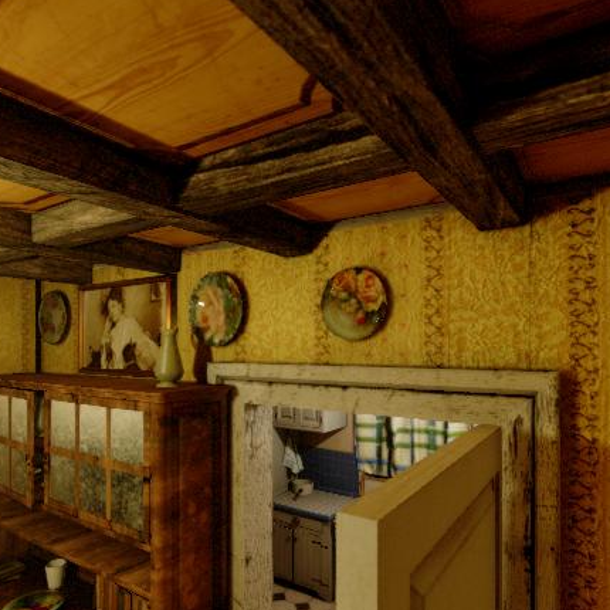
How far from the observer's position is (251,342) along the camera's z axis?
2.18 metres

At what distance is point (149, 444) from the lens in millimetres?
1844

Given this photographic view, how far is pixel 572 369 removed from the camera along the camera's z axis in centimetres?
145

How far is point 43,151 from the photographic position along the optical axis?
107 centimetres

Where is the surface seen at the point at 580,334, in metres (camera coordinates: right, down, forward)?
(0.87, 0.10, 1.45)

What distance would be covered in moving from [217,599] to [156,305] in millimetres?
1549

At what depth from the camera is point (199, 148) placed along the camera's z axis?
4.13 feet

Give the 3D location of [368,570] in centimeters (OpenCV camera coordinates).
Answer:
(10, 42, 67)

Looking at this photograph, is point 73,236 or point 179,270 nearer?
point 73,236

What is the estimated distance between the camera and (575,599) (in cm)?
138

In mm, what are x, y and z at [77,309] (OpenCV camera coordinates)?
(-1531, 45, 3027)

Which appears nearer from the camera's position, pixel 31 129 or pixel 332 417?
pixel 31 129

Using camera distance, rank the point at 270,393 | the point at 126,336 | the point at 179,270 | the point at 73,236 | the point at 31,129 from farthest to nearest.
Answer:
the point at 126,336 > the point at 179,270 > the point at 270,393 > the point at 73,236 > the point at 31,129

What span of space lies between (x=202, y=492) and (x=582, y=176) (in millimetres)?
1908

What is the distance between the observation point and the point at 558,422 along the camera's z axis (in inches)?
54.9

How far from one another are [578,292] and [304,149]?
99 cm

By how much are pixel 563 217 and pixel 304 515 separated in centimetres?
361

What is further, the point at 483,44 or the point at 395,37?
the point at 483,44

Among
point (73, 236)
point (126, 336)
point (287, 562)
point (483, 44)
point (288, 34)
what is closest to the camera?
point (288, 34)

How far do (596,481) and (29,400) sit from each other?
8.20ft

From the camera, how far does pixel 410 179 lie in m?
1.50

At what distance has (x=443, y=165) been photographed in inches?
41.9

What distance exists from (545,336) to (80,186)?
4.80ft
